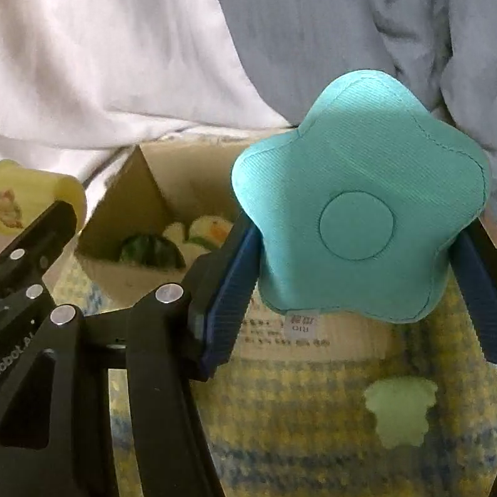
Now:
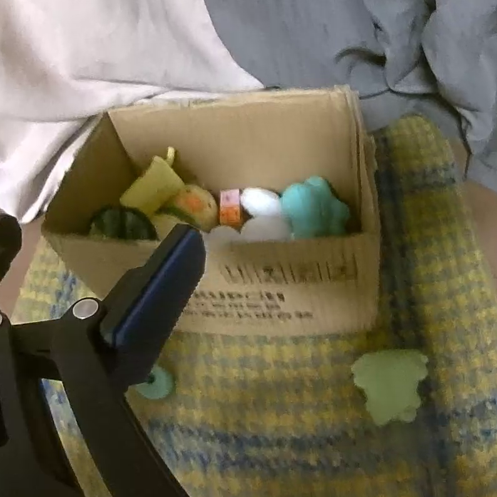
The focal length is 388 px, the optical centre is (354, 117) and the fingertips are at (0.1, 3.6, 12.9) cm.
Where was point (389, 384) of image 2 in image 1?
[399, 409]
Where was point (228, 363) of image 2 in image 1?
[247, 384]
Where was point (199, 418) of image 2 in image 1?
[215, 434]
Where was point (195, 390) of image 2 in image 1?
[213, 408]
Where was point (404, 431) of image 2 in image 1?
[411, 454]
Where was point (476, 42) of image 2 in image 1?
[492, 84]
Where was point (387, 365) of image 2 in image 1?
[398, 392]
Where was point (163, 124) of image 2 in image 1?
[193, 159]
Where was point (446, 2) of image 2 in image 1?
[462, 47]
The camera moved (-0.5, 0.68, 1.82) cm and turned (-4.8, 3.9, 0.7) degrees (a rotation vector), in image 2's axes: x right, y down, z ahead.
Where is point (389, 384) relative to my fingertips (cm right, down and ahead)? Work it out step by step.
In image 1: (399, 409)
Lens distortion: too large to triangulate
Depth: about 21.9 cm
Right of the camera: about 2.4 cm
Down from the camera: about 18.3 cm
Offset = (right, down, depth) - fingertips = (2.4, 18.3, 21.9) - (0.1, 3.6, 12.9) = (2.3, 14.7, 9.0) cm
Between the fingers? no
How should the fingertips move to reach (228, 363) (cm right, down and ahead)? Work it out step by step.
In image 1: (247, 384)
Lens distortion: too large to triangulate
Depth: about 26.7 cm
Right of the camera: about -10.6 cm
Down from the camera: about 20.8 cm
Offset = (right, down, depth) - fingertips = (-10.6, 20.8, 26.7) - (0.1, 3.6, 12.9) = (-10.7, 17.2, 13.8) cm
Between the fingers? no
